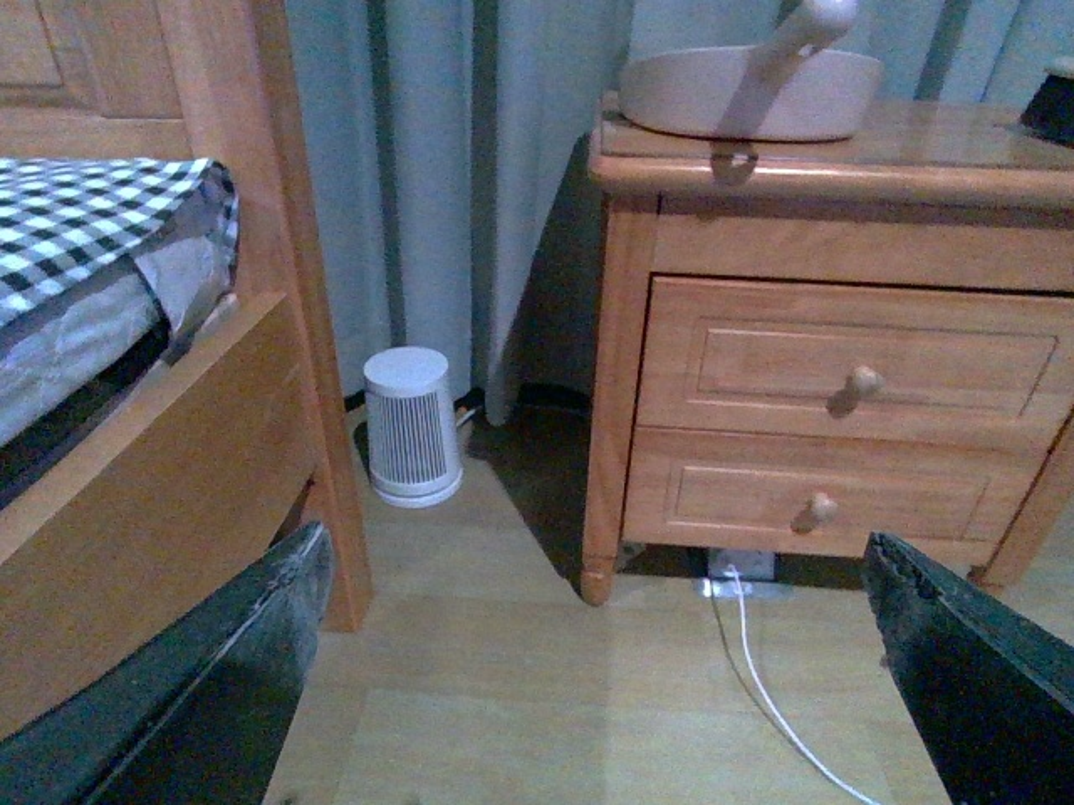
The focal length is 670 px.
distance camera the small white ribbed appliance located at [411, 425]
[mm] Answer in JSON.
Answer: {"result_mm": 867}
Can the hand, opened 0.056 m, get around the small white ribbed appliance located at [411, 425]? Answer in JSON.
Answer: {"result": false}
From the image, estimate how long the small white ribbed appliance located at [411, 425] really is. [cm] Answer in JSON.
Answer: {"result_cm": 22.0}
